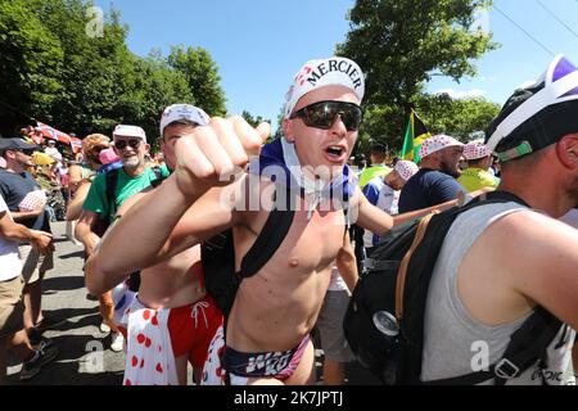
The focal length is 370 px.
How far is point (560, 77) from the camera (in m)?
0.702
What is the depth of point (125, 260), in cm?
58.4
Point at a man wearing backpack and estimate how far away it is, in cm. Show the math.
Location: (249, 211)
Endpoints: (203, 380), (324, 59)
Apparent span = √((324 - 203)² + (380 - 59)²) = 343 px
Physical span ≈ 86.5 cm
Depth = focal length · physical span / apparent span = 370 · 86.5 / 343 = 93.3 cm
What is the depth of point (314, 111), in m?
0.988
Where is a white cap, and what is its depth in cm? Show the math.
Location: (325, 78)
Endpoints: (288, 91), (360, 68)
Apparent span = √((360 - 288)² + (91 - 68)²) = 76 px
Physical span ≈ 20.5 cm
Depth = focal length · physical span / apparent span = 370 · 20.5 / 76 = 99.8 cm
